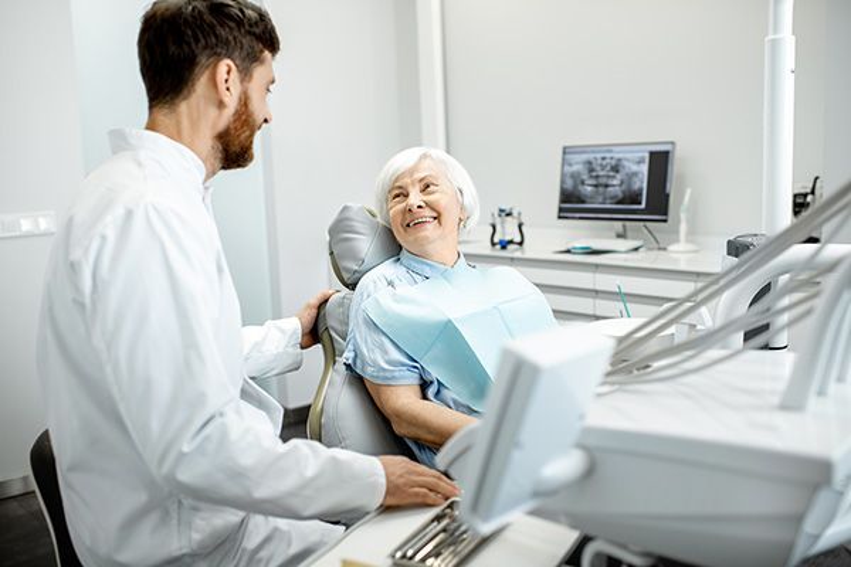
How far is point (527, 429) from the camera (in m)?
0.643
